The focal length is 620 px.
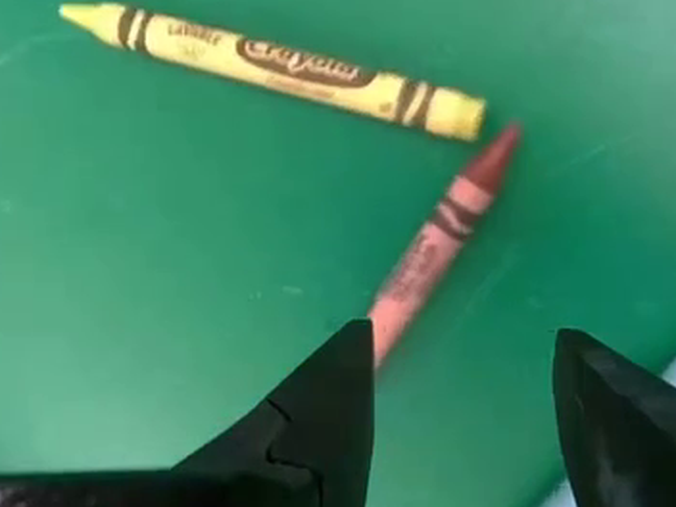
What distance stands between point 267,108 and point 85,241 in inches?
2.23

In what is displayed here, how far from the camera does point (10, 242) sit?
162mm

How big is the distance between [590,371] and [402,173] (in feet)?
0.205

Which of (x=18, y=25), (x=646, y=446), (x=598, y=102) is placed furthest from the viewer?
(x=18, y=25)

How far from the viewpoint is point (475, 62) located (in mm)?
122

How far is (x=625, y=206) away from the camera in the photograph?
122 mm

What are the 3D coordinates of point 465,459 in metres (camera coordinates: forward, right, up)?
(0.143, 0.030, -0.048)

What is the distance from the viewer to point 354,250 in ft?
0.449

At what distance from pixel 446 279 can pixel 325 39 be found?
0.056 m

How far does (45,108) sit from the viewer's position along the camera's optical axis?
0.494ft

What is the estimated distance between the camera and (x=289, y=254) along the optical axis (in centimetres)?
14.2

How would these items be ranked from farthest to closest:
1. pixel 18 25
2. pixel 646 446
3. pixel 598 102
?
pixel 18 25
pixel 598 102
pixel 646 446

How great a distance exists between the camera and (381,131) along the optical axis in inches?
5.11

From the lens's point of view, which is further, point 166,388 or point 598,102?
point 166,388

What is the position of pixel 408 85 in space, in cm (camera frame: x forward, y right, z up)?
(12.1, 1.4, 3.3)

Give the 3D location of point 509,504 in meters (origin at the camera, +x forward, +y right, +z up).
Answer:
(0.142, 0.040, -0.059)

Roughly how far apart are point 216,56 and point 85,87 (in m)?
0.037

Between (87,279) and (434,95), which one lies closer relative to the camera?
(434,95)

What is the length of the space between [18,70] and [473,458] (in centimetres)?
13.8

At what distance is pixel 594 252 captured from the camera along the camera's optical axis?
0.126 meters

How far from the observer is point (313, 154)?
0.443 feet

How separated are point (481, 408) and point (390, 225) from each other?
0.153 ft

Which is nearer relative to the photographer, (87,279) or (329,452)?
(329,452)
